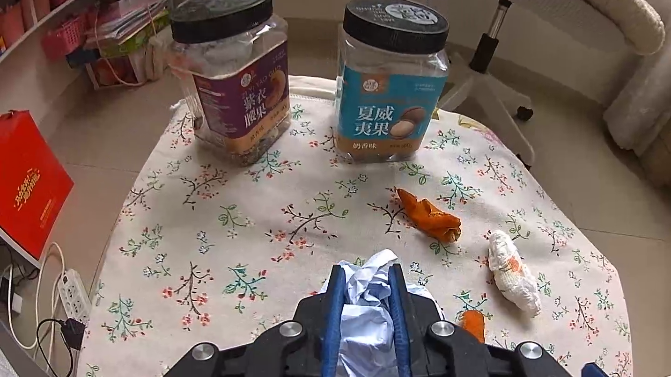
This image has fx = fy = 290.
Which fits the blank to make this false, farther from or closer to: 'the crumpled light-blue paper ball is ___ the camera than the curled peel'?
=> Farther from.
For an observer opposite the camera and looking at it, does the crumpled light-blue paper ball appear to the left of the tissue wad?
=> No.
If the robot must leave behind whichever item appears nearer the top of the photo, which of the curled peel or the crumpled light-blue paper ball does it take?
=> The crumpled light-blue paper ball.
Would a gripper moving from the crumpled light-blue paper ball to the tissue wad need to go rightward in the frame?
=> Yes.
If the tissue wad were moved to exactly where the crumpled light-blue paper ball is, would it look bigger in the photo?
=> Yes.
